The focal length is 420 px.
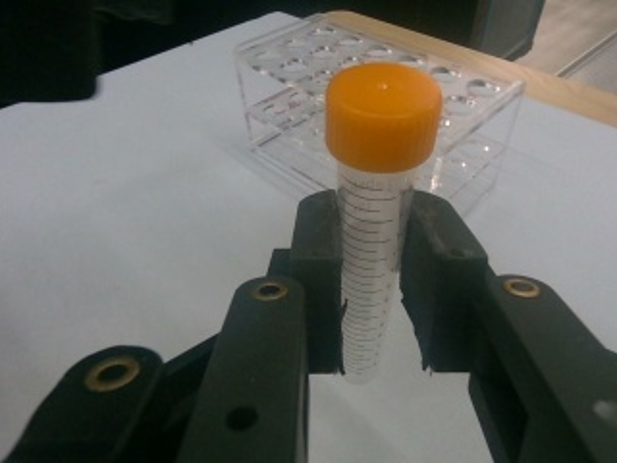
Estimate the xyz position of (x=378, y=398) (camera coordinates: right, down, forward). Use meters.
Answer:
(0.030, 0.072, 0.178)

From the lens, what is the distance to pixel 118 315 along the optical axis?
21.7 cm

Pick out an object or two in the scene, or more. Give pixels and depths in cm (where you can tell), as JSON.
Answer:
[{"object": "empty clear plastic rack", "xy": [386, 87]}, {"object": "orange cap", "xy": [382, 126], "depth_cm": 6.0}]

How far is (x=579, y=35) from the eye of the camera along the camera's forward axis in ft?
6.689

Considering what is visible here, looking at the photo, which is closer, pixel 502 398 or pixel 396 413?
pixel 502 398

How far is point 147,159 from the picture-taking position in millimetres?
310

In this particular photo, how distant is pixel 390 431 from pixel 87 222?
21.2 cm

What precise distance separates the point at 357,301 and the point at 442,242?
0.091ft

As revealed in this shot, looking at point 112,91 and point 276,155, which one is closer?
point 276,155

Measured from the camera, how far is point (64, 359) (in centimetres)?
20.2

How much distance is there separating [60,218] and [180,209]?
0.073m

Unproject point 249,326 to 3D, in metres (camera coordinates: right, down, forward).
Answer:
(-0.009, 0.014, 0.063)

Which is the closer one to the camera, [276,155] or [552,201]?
[552,201]

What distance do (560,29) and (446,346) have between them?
2634 millimetres

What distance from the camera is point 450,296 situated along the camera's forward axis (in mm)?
75

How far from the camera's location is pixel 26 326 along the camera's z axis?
8.50 inches

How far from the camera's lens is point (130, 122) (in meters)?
0.347

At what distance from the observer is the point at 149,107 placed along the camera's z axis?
36.4 centimetres
